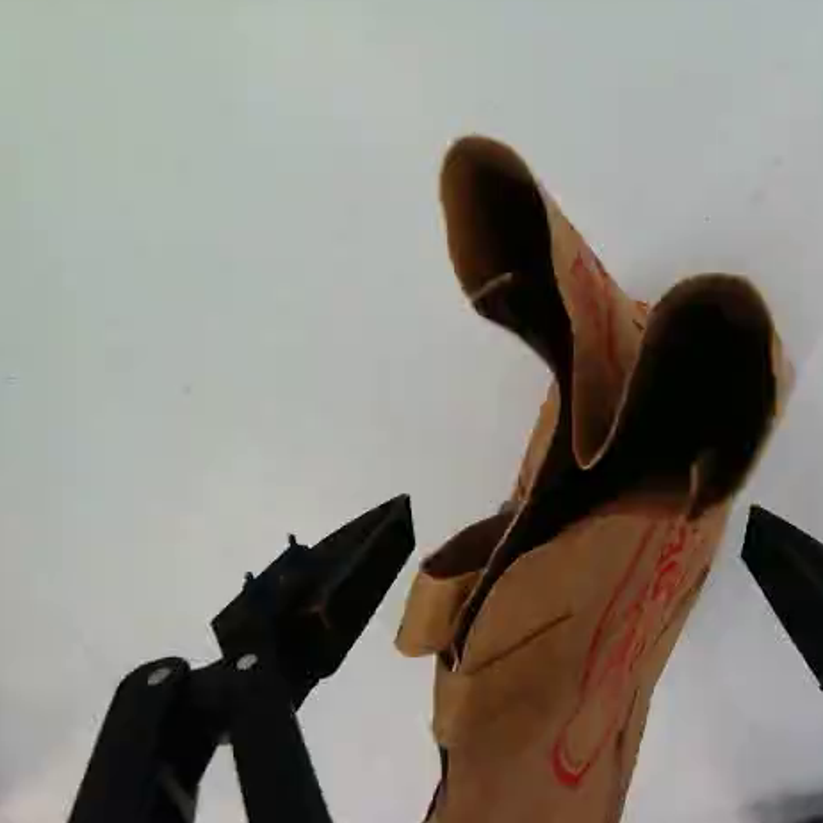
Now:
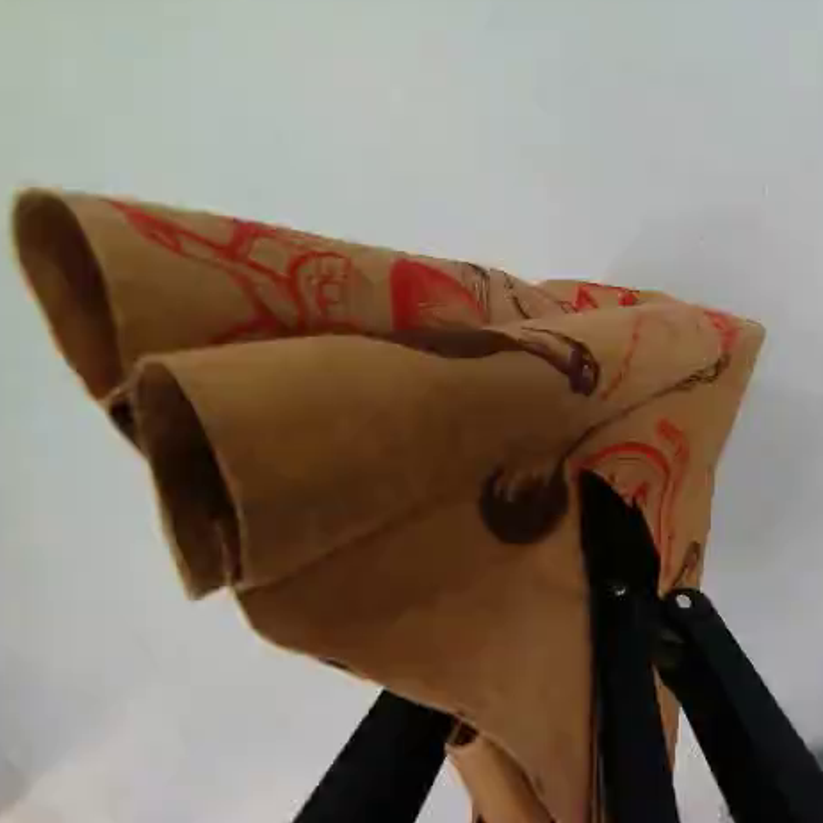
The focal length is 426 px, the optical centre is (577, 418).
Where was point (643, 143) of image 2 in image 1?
[633, 107]
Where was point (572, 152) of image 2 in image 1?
[550, 118]
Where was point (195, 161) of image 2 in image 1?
[127, 138]
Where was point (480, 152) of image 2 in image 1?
[444, 119]
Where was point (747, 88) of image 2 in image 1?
[753, 41]
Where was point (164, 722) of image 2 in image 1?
hidden
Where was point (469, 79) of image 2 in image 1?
[430, 34]
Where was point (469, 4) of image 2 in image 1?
out of view
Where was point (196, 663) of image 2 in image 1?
hidden
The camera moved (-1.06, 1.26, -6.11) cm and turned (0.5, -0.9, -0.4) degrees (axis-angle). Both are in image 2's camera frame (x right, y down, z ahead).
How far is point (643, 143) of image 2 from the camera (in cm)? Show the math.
Match in image 1: (633, 107)
Lens distortion: small
Corrected for the turn = (633, 107) rotated by (-0.5, 0.9, 0.4) degrees = (642, 112)
Parallax in y = 112 - 143 = -31 px
Pixels from centre = 112 - 418 = -306 px
Depth = (focal length × move down - pixels from centre × move ahead) / parallax = (426 × 1.26 - (-306) × (-6.11)) / (-31) = (536.76 - 1869.66) / (-31) = -1332.9 / (-31) = 43.0 cm
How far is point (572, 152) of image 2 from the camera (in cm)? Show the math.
Match in image 1: (550, 118)
Lens distortion: small
Corrected for the turn = (550, 118) rotated by (-0.5, 0.9, 0.4) degrees = (559, 124)
Parallax in y = 124 - 152 = -28 px
Pixels from centre = 124 - 418 = -294 px
Depth = (focal length × move down - pixels from centre × move ahead) / parallax = (426 × 1.26 - (-294) × (-6.11)) / (-28) = (536.76 - 1796.34) / (-28) = -1259.58 / (-28) = 45.0 cm
